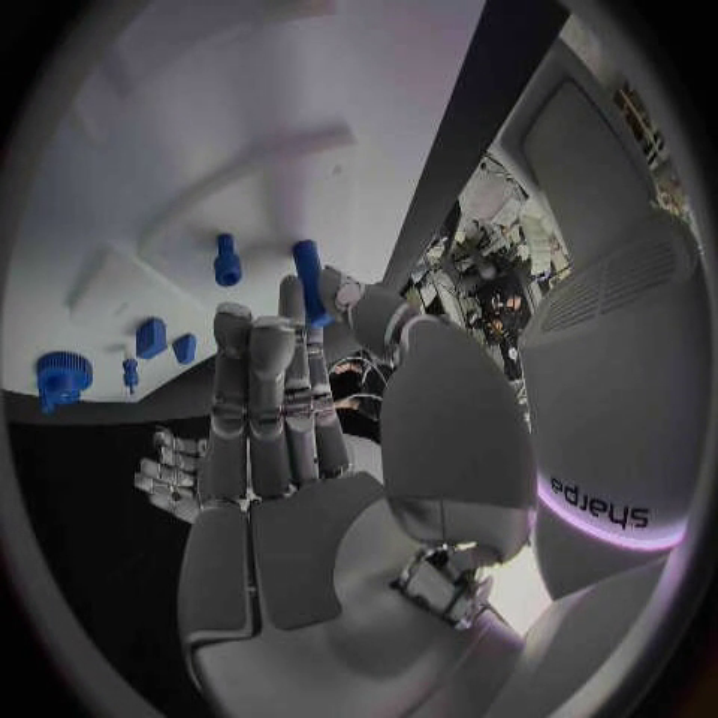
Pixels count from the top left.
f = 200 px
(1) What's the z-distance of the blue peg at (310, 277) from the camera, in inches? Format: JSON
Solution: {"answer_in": 4.6}
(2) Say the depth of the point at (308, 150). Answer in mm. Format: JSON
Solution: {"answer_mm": 66}
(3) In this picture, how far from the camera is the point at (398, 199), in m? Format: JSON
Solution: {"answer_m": 0.120}
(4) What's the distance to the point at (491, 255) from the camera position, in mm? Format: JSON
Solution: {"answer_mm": 2186}
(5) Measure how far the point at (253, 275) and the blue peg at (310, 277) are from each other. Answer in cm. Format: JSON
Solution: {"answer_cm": 4.3}
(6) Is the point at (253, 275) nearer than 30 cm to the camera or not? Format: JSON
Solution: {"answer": true}
